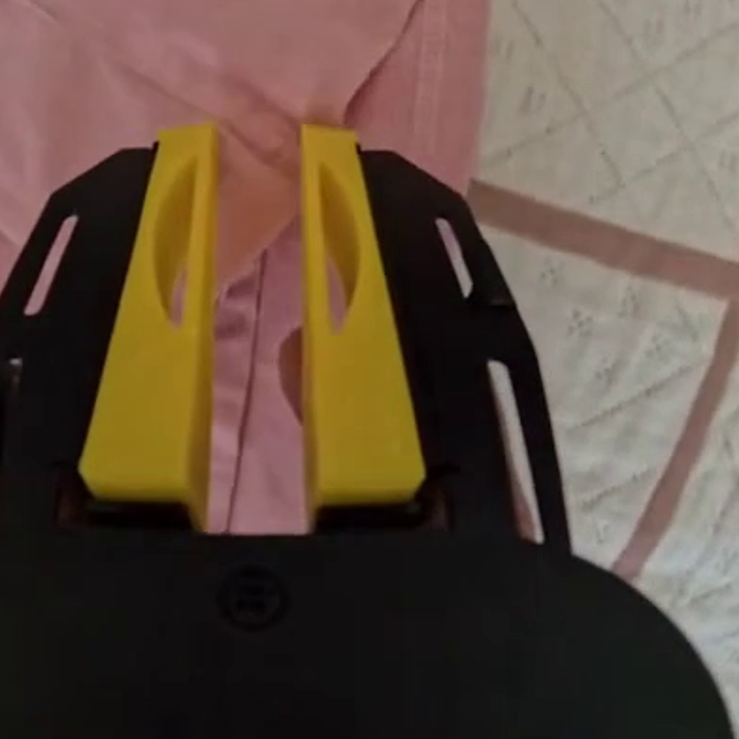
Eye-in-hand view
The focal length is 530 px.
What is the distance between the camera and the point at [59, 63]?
152mm
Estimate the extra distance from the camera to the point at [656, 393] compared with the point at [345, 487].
88mm
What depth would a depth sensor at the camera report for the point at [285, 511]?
181mm
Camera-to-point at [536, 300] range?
157mm
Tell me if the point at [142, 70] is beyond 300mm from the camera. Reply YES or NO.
NO
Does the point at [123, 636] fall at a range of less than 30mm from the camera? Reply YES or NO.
NO
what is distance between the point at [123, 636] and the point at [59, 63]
198mm
